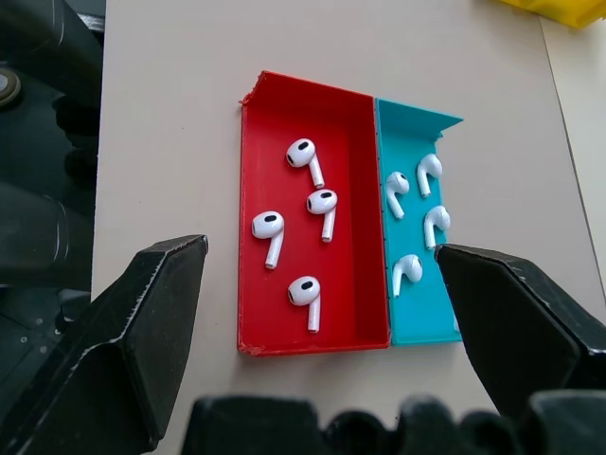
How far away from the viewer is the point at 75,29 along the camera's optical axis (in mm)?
429

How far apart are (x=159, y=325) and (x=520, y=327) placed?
6.8 centimetres

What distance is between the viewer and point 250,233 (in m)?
0.209

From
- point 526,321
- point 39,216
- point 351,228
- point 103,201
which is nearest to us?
point 526,321

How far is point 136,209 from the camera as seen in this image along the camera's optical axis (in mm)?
192

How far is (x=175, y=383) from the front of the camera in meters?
0.077

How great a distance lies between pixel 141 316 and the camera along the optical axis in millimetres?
62

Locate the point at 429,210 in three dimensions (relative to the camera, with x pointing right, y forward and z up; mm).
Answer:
(91, 255, 11)

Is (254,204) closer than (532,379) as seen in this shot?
No

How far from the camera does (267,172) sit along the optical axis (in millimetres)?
221

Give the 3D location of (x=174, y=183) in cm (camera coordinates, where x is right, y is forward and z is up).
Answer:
(-6.6, 20.2, 2.4)

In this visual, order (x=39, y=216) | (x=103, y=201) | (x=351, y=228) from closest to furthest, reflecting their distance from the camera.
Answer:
(x=103, y=201) → (x=351, y=228) → (x=39, y=216)

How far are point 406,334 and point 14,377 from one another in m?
0.831

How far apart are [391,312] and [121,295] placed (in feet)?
0.531

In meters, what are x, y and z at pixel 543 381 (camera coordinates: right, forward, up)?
(0.044, 0.065, -0.027)

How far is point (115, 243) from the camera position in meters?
0.185

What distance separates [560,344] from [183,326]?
73 mm

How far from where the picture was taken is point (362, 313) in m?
0.214

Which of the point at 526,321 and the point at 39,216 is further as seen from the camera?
the point at 39,216

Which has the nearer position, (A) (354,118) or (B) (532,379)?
(B) (532,379)

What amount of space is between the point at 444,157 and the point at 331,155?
9.7 centimetres

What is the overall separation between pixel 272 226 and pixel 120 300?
140 millimetres

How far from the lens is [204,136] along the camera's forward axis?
0.215m
